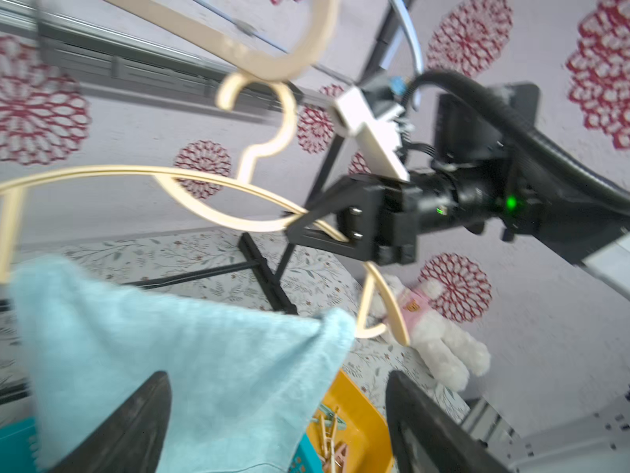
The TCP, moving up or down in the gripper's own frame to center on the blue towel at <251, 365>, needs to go 5 inches down.
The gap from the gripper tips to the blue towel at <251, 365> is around 6 inches.
